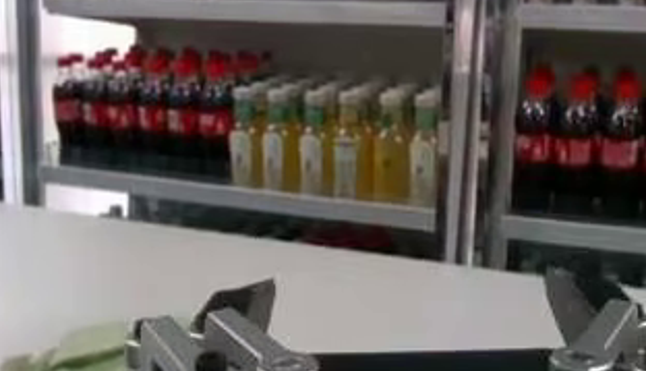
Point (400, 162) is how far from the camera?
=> 1.23 meters.
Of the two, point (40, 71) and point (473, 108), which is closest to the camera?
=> Point (473, 108).
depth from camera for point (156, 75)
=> 1.42 meters.
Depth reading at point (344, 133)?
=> 1.26 meters.
